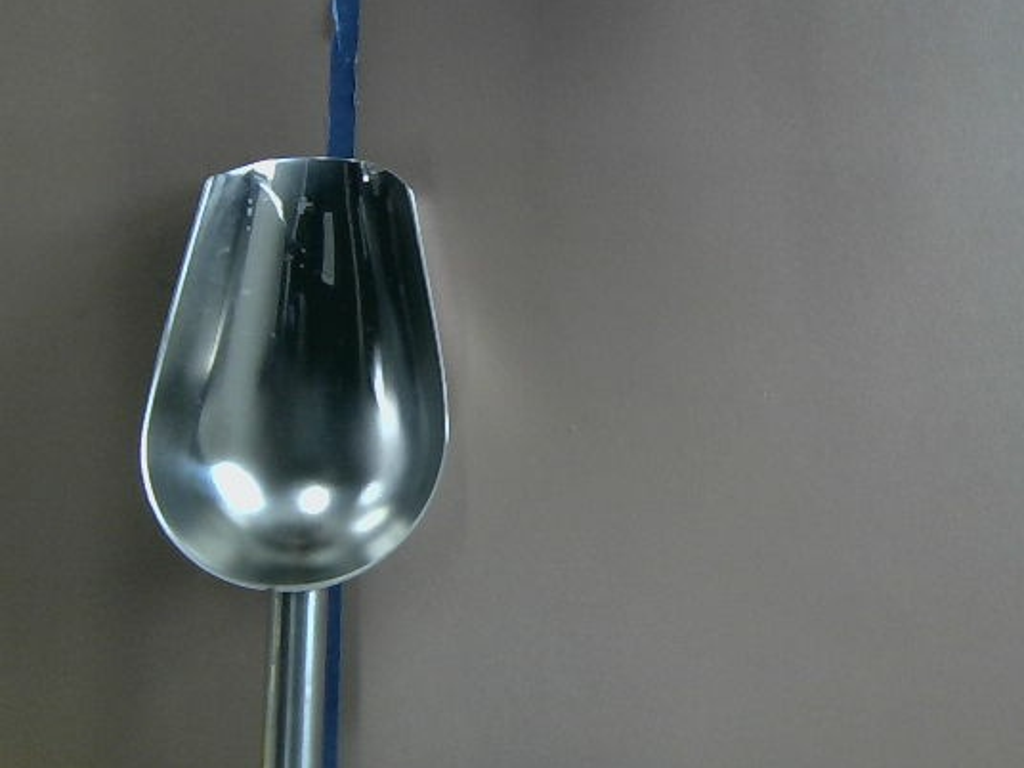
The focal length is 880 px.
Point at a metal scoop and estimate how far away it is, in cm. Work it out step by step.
Position in the image: (295, 440)
Endpoints: (142, 438), (428, 499)
Apparent size = sqrt((428 - 142)**2 + (499 - 438)**2) = 292 px
Physical size ~ 9.5 cm
Depth = focal length * physical size / apparent size = 880 * 9.5 / 292 = 28.6 cm
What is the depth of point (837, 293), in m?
0.338
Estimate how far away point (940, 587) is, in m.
0.346
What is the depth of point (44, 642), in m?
0.332
